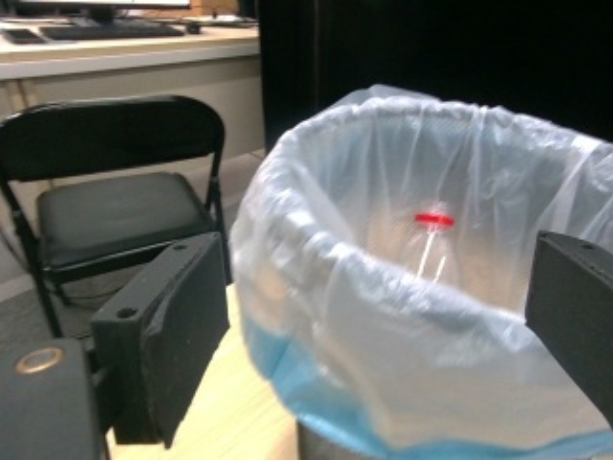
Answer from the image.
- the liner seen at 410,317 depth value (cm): 12.8
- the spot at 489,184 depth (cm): 31.0
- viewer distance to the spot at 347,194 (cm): 30.9
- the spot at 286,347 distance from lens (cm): 19.8
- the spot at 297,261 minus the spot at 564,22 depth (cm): -85.0
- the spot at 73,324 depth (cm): 133.6
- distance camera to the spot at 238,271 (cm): 20.3
